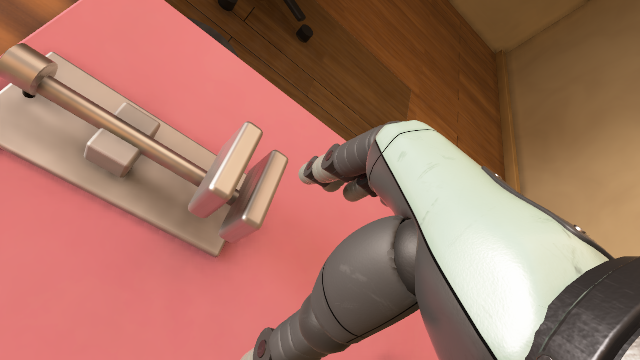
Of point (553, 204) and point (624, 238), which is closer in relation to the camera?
point (624, 238)

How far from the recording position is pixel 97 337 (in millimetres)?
238

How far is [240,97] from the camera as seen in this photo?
0.389 m

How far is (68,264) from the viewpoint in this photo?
243mm

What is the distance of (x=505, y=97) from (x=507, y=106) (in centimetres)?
13.1

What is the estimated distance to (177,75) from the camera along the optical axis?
0.350m

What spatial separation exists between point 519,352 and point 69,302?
274 mm

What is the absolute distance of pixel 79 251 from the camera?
0.818 ft

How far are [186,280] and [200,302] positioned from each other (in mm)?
22

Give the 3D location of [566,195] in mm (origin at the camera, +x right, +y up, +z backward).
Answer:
(1585, -100, -2226)

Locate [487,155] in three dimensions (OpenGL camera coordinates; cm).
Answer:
(124.4, 18.2, -257.2)

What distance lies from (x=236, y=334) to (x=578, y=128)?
113.49 inches

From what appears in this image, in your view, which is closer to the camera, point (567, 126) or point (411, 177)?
point (411, 177)

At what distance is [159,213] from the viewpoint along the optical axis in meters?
0.287

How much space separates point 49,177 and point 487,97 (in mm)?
3291

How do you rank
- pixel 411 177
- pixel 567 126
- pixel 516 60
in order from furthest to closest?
pixel 516 60, pixel 567 126, pixel 411 177

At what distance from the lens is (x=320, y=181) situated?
0.199 m

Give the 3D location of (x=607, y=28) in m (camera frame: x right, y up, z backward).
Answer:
(2.244, 1.182, -2.703)

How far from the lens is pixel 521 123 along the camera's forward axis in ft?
9.418

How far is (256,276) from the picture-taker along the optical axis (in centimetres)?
32.3

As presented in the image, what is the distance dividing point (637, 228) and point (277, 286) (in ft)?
7.458

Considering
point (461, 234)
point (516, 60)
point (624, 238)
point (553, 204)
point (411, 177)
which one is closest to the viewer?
point (461, 234)
